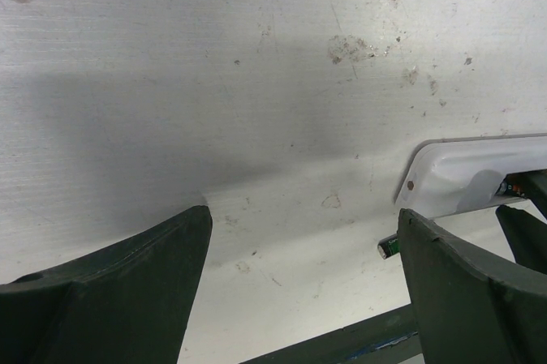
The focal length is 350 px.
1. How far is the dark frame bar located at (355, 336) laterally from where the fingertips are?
right by 4.0 cm
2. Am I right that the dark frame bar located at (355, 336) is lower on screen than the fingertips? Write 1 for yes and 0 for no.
1
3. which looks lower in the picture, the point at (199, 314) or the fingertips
the point at (199, 314)
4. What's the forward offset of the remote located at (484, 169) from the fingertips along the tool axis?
4.5 cm
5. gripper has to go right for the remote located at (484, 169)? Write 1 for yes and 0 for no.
1
